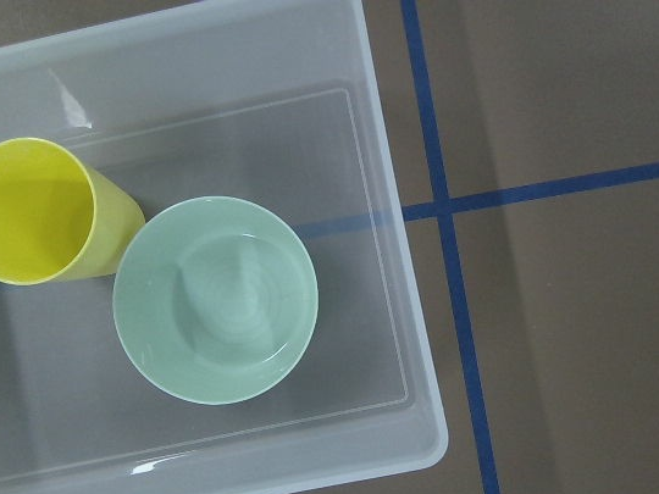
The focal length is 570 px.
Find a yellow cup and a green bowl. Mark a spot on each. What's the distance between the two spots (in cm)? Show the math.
Yellow cup: at (64, 225), depth ≈ 35.9 cm
Green bowl: at (215, 287), depth ≈ 36.9 cm
Gap across the image ≈ 10.1 cm
Depth gap = 36.9 - 35.9 = 1.0 cm
Total distance = √(gap across the image² + depth gap²) = √(10.1² + 1.0²) = 10.1 cm
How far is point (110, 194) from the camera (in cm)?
31.6
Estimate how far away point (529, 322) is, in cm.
36.4
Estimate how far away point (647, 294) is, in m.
0.362
